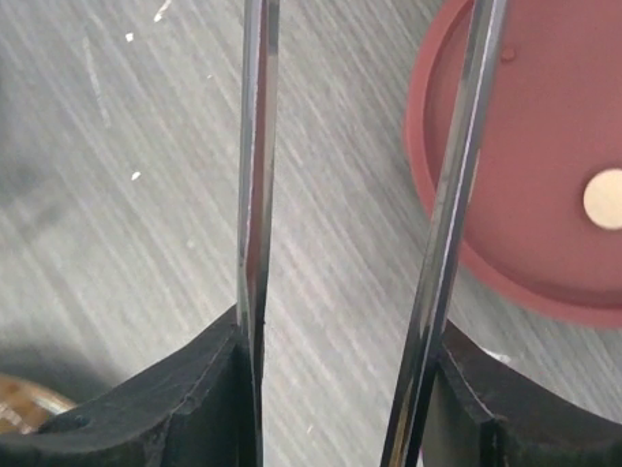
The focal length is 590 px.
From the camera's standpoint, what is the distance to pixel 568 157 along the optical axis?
0.693ft

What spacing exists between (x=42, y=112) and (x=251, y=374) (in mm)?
187

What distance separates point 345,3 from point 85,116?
117 millimetres

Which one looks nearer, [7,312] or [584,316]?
[584,316]

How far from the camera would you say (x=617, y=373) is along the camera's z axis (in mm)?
221

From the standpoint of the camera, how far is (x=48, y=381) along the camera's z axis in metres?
0.273

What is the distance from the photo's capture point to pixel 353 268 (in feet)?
0.779

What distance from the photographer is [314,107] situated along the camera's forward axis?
9.17 inches

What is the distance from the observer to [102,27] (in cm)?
24.7

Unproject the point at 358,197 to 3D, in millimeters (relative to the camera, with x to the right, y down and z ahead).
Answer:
(19, -14, 234)

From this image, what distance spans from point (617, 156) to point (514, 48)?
5.4 cm

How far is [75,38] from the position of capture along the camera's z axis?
250 mm

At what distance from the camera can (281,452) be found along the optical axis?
254 millimetres

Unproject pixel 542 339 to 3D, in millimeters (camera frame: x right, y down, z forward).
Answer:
(91, 42, 225)

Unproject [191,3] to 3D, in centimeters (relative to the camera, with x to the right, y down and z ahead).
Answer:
(-4.7, -9.1, 23.8)

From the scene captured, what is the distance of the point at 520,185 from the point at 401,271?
0.184 feet

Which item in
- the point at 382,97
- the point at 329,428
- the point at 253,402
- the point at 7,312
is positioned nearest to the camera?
the point at 253,402

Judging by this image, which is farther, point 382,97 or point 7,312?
point 7,312

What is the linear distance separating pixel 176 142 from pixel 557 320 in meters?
0.168

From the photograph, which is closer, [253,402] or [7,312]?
[253,402]

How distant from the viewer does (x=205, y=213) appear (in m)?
0.248

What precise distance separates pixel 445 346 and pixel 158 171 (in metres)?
0.172

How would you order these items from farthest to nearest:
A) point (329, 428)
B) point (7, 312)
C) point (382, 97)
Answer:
point (7, 312)
point (329, 428)
point (382, 97)
